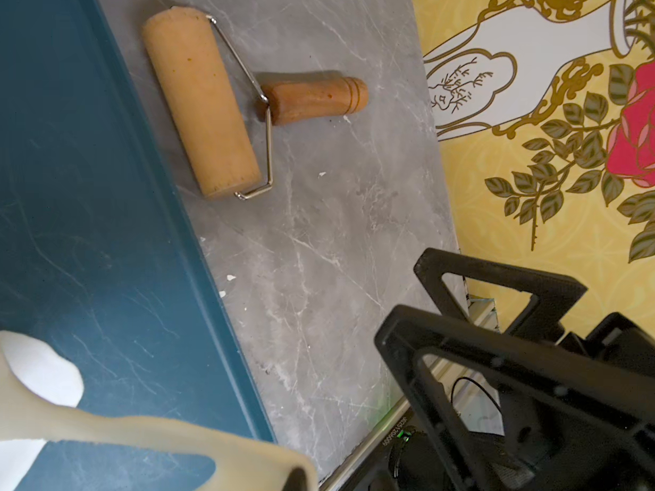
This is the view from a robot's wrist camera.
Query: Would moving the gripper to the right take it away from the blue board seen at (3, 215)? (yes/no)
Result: yes
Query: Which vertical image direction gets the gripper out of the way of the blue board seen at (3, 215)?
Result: down
